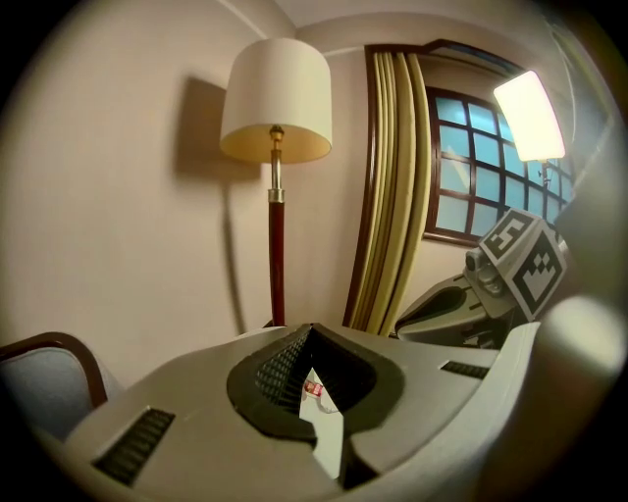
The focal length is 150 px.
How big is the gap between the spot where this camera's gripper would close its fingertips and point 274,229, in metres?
0.498

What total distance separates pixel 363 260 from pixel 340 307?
13.68 inches

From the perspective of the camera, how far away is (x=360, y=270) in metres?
0.790

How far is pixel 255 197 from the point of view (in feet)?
2.610

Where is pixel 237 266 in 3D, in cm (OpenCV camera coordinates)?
(-39.9, 10.1, 77.0)

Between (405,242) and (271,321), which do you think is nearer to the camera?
(405,242)

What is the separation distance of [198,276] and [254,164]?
0.641 m

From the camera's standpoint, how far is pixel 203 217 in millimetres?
540

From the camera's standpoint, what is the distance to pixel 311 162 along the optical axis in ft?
2.568

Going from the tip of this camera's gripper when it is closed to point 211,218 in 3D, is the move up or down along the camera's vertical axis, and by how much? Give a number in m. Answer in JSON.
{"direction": "up", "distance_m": 0.185}

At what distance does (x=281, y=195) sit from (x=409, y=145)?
0.681 meters

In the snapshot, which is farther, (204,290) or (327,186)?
(327,186)

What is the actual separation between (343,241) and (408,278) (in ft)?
1.319

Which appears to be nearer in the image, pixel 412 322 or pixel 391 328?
pixel 412 322

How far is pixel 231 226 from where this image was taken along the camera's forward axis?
2.248 feet

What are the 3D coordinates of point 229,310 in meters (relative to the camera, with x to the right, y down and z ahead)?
(-0.460, 0.355, 0.746)

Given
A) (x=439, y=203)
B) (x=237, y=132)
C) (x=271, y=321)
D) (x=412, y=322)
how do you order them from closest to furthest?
(x=412, y=322)
(x=237, y=132)
(x=439, y=203)
(x=271, y=321)

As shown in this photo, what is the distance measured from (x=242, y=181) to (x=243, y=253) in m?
0.388

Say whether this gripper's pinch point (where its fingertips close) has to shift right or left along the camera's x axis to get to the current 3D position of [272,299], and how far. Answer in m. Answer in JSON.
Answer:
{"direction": "left", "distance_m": 0.187}

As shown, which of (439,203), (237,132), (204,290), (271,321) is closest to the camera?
(237,132)

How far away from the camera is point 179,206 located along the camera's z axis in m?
0.432

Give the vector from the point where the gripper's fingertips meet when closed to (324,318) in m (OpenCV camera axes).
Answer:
(0.090, 0.434, 0.857)

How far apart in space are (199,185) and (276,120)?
408mm

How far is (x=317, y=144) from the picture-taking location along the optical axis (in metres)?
0.498

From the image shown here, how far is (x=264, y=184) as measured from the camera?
83.4cm

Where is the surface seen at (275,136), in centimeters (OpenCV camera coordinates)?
(-13.1, -42.1, 47.4)

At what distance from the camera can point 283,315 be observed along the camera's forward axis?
2.316 ft
